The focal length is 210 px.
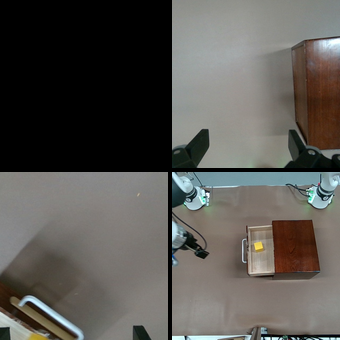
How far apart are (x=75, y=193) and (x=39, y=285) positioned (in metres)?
0.27

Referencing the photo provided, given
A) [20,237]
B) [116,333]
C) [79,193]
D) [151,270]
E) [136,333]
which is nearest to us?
[136,333]

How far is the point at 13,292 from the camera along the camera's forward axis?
0.47m

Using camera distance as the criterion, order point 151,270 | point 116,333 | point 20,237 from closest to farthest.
1. point 20,237
2. point 151,270
3. point 116,333

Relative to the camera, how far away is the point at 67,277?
0.58 meters

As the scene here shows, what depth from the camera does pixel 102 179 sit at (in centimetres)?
49.1

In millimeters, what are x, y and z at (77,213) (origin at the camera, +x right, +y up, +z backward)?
(-16, 106, -520)

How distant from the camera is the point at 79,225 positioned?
53.2 centimetres

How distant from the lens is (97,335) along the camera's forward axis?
65.8cm

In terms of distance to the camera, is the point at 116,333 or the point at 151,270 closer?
the point at 151,270

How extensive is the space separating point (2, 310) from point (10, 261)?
0.623 ft

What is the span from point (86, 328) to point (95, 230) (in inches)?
12.36

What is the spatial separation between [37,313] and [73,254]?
0.18m

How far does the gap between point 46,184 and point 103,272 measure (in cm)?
27.3

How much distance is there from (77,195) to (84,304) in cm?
31.1

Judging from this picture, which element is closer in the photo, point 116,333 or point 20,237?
point 20,237

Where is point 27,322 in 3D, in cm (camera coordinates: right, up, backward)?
(-11.5, -13.5, -42.2)

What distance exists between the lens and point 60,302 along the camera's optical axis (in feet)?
2.01

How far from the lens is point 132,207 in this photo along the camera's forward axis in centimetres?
51.5

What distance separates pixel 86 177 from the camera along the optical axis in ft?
1.61

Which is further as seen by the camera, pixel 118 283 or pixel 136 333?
pixel 118 283

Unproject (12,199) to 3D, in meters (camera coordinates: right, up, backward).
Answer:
(-0.175, 0.138, -0.507)

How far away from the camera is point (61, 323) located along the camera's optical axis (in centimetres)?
46.2
